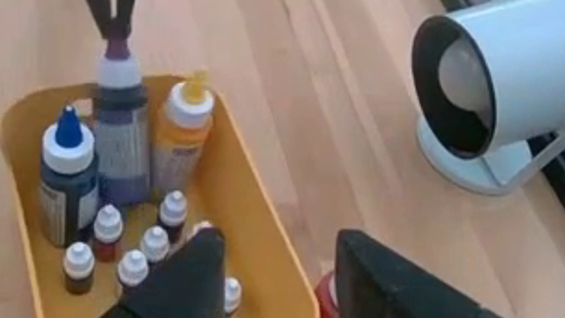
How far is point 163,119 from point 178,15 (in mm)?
221

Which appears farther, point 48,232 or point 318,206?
point 318,206

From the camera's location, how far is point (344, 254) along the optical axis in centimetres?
10.4

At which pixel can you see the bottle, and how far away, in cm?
(122, 135), 35.2 cm

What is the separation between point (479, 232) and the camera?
0.495m

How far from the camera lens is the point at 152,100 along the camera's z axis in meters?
0.375

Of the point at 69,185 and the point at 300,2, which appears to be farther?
the point at 300,2

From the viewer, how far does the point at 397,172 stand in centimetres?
51.0

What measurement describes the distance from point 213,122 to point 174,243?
85 millimetres

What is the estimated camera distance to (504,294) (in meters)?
0.465

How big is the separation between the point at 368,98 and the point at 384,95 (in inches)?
0.77

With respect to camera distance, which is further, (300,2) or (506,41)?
(300,2)

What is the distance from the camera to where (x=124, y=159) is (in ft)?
1.184

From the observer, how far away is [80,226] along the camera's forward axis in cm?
35.6

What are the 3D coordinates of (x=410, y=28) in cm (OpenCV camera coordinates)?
(13.1, -13.5, 63.8)

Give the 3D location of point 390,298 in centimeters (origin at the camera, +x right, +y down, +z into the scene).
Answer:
(1.4, 1.9, 8.2)

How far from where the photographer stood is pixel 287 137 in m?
0.500

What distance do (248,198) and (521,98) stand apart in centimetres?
19.5
